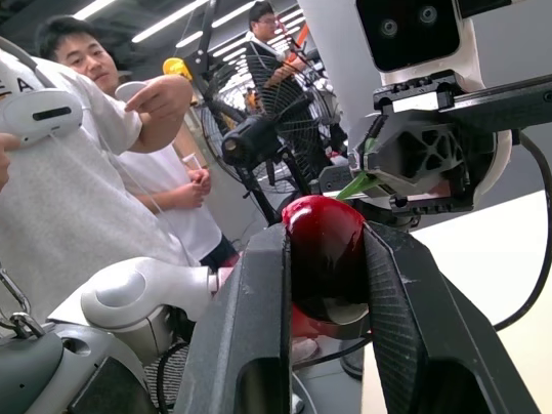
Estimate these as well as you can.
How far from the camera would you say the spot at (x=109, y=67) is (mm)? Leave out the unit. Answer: 1047
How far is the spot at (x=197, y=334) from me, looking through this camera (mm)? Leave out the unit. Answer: 65
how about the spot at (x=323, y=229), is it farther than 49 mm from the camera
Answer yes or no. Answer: yes
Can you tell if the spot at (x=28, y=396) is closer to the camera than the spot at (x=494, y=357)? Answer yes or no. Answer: no
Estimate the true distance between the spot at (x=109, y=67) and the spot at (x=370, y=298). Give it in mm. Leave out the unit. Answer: 1128
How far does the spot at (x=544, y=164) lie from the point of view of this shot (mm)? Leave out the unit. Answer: 220
